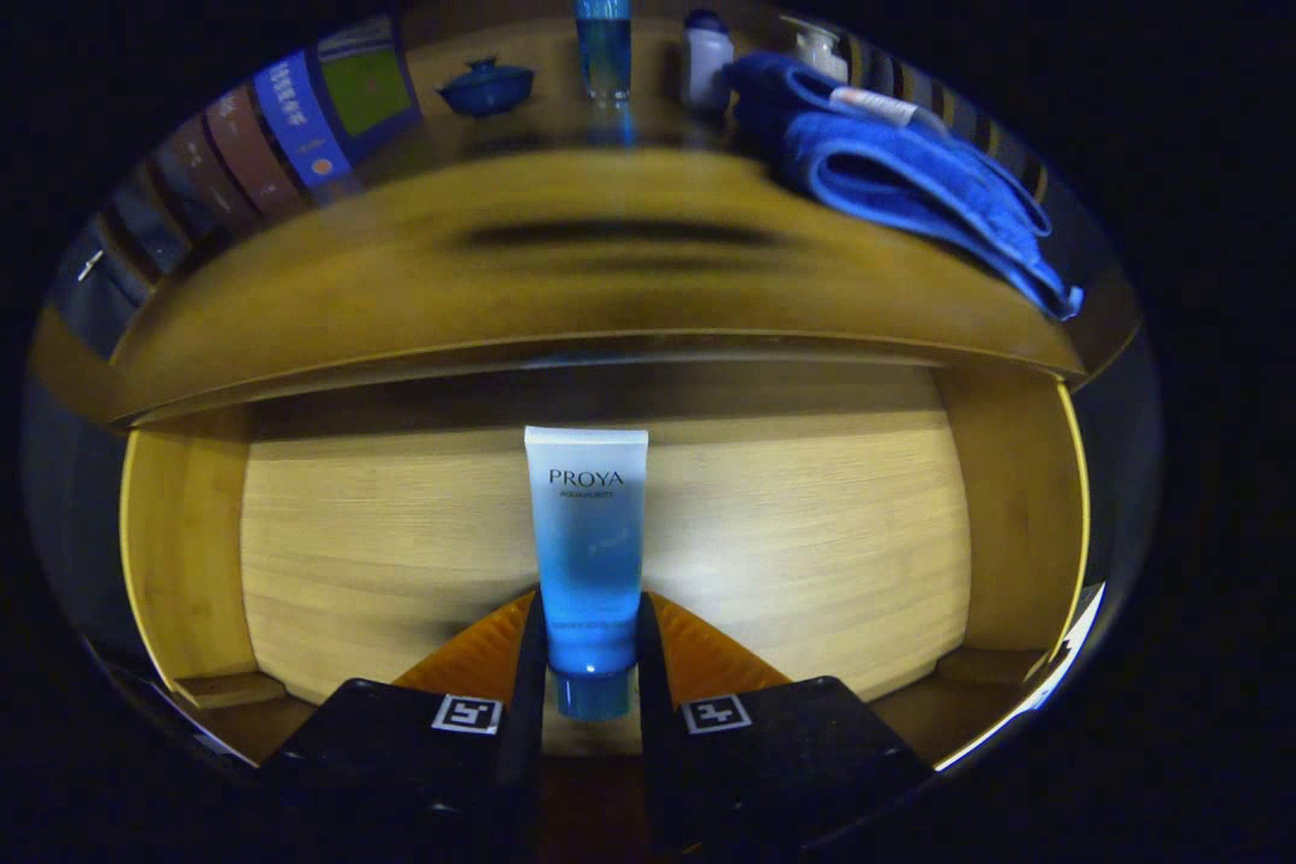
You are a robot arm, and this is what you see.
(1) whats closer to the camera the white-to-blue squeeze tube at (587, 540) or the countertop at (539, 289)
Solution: It's the countertop.
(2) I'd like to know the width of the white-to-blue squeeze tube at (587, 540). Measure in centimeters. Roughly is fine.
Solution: Around 3 cm across.
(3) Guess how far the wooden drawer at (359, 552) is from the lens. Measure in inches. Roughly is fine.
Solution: Roughly 7 in from the viewpoint.
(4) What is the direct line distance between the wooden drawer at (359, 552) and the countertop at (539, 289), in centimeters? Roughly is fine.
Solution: It comes to 19 cm.
